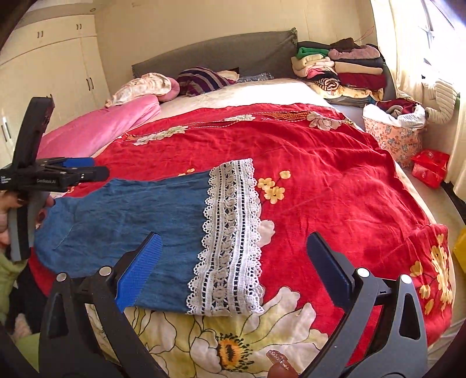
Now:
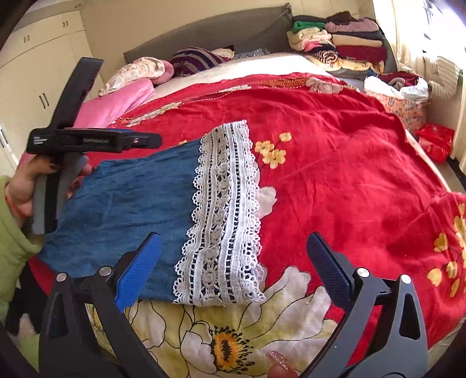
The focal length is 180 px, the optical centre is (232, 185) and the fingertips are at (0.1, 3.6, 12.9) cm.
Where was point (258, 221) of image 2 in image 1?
[259, 250]
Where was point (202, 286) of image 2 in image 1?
[212, 300]
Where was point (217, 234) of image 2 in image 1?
[225, 259]
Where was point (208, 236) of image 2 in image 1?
[217, 260]
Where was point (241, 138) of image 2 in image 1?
[247, 176]
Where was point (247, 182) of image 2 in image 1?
[251, 216]
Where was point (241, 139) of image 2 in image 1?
[247, 177]
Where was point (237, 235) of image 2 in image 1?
[242, 260]
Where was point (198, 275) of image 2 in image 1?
[209, 291]
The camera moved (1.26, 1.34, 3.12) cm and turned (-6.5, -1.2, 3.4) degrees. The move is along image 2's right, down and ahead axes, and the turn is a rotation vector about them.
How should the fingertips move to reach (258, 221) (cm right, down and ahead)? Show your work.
In image 1: (259, 250)
Lens distortion: small
Without the rotation = (259, 250) rotated by (6.5, 1.2, -3.4) degrees = (265, 226)
Shift in x = 265 − 258 = 7 px, too small to triangulate
Depth ≈ 14.0 cm
Right of the camera = (x − centre x) × depth ÷ focal length = (258 − 232) × 14.0 ÷ 180 = 2.0 cm
Down from the camera = (y − centre y) × depth ÷ focal length = (221 − 185) × 14.0 ÷ 180 = 2.8 cm
From the fingertips = (right, down, depth) − fingertips = (2.0, 2.8, 14.0) − (0.1, 3.6, 12.9) = (1.9, -0.8, 1.1) cm
Between the fingers? maybe
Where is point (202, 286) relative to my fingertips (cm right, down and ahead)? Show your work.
In image 1: (212, 300)
Lens distortion: too large to triangulate
Depth ≈ 10.9 cm
Right of the camera ≈ -2.1 cm
Down from the camera ≈ 7.0 cm
From the fingertips = (right, down, depth) − fingertips = (-2.1, 7.0, 10.9) − (0.1, 3.6, 12.9) = (-2.2, 3.4, -2.0) cm
Between the fingers? no
